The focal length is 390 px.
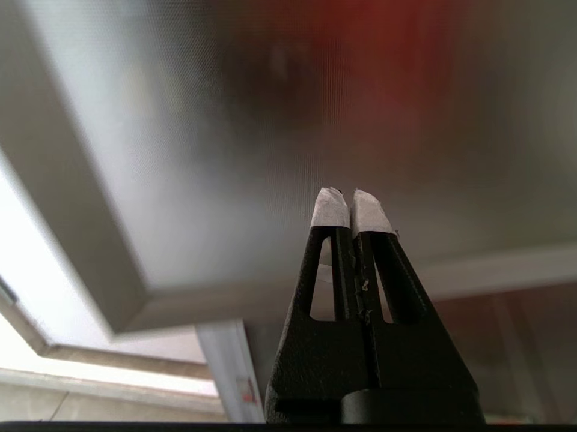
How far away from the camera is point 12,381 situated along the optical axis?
49.76 inches

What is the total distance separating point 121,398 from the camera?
1.20 metres

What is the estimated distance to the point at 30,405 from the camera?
1.22m

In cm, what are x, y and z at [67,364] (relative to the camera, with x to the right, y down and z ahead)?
(-61.8, 41.8, 113.6)

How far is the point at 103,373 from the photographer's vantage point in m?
1.13

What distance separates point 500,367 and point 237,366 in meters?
0.36

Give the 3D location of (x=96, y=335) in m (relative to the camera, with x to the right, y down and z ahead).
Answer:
(-0.502, 0.315, 1.058)

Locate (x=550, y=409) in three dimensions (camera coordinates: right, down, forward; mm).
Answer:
(363, 269, 514)

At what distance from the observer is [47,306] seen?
100.9 centimetres

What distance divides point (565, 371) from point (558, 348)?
0.05m

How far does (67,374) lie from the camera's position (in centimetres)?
117.9

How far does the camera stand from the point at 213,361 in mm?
591

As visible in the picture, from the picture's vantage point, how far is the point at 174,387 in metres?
1.11

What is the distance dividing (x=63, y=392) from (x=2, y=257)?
22.50 inches

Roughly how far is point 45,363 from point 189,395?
429 mm

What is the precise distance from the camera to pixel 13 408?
121.9cm
